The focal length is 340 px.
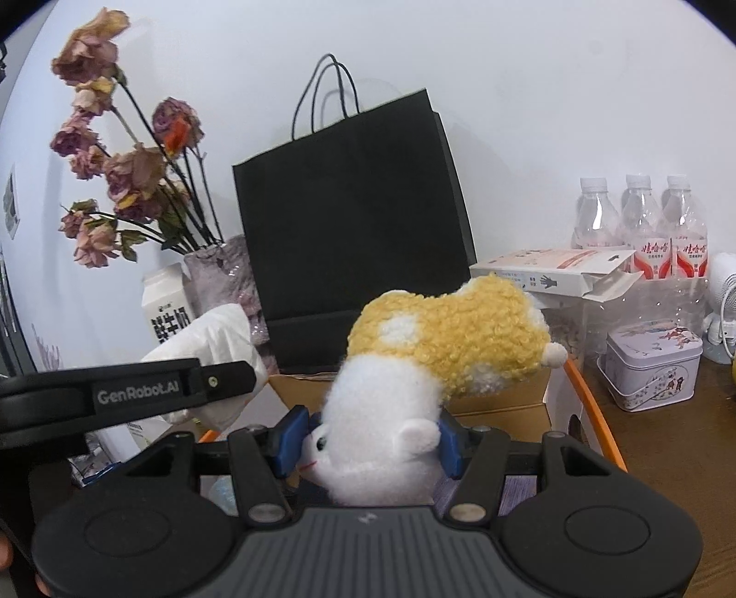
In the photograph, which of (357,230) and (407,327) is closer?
(407,327)

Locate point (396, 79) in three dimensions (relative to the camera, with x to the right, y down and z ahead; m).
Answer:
(0.033, -0.317, 0.344)

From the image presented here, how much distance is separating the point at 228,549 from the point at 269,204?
36.9cm

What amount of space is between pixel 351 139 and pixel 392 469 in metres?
0.299

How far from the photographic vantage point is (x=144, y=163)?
29.1 cm

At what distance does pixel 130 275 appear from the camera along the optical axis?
2.195ft

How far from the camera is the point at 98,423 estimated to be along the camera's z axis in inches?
2.94

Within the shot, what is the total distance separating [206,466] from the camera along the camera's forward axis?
0.083 m

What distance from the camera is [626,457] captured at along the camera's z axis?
0.218 m

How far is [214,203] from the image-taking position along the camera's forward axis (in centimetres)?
50.7

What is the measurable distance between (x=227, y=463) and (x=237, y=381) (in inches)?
2.97

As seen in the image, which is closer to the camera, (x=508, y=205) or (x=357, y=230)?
(x=357, y=230)

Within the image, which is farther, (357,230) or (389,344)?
(357,230)

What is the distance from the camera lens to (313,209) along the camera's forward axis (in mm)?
338

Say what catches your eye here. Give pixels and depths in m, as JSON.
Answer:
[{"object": "white-and-yellow plush toy", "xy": [414, 367], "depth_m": 0.132}]

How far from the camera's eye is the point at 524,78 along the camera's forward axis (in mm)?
291

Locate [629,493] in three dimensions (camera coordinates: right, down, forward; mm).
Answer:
(55, 34, 51)

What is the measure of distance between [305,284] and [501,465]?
32.9 cm
